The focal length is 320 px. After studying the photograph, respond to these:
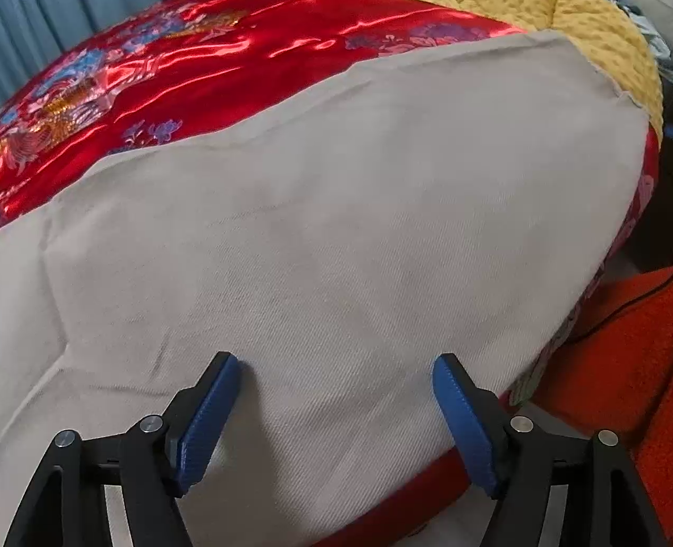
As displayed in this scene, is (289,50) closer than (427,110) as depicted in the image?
No

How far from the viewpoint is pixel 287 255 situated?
125mm

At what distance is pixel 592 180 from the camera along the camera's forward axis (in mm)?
127

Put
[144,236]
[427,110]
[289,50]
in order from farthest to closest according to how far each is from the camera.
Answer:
[289,50], [427,110], [144,236]

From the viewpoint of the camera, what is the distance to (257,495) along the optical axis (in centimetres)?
8.2

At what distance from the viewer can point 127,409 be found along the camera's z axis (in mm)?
98

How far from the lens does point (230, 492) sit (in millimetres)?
82

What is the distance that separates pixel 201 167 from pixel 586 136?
23.3 cm

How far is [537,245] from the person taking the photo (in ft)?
0.379

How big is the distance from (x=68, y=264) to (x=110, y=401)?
0.087m

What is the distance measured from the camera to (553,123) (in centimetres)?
15.1

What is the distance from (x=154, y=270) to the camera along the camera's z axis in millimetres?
129

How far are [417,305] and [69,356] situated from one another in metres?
0.155

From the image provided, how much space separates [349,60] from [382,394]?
256 millimetres

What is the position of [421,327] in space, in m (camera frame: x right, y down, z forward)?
(0.029, 0.018, 0.107)

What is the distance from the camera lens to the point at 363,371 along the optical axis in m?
0.101

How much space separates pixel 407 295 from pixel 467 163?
0.075 metres

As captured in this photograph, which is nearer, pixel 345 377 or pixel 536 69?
pixel 345 377

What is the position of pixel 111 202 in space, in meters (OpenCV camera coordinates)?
(-0.130, -0.041, 0.152)

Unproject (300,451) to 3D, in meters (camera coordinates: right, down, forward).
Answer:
(-0.011, 0.055, 0.089)

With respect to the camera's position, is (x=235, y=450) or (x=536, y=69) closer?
(x=235, y=450)

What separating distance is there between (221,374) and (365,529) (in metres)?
0.069

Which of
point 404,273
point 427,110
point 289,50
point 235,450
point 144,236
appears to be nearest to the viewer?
point 235,450
